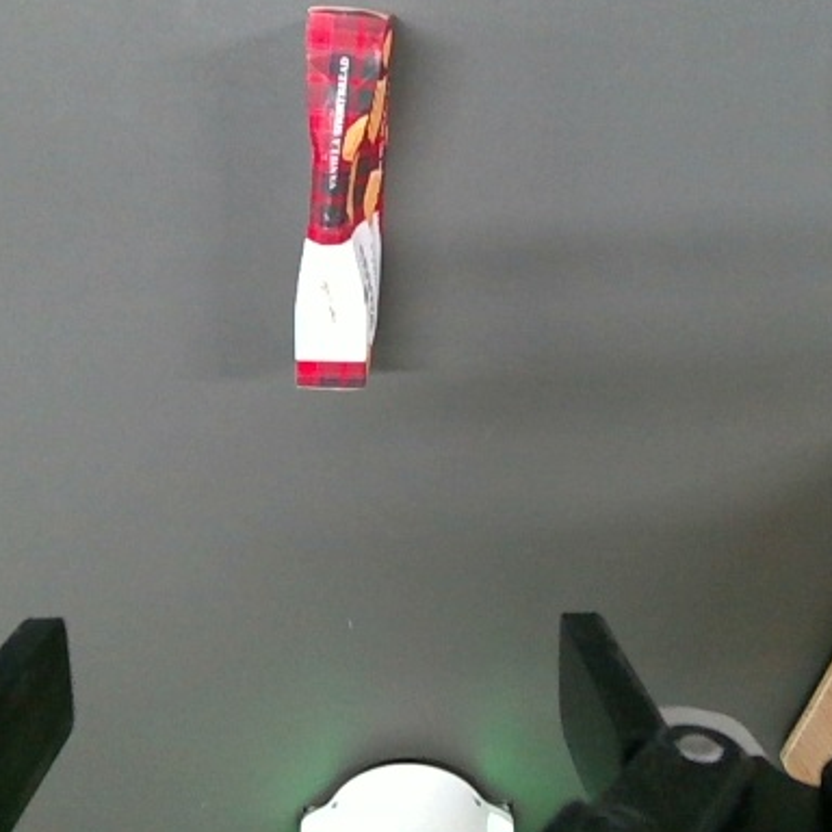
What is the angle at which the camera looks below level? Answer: Around 66°
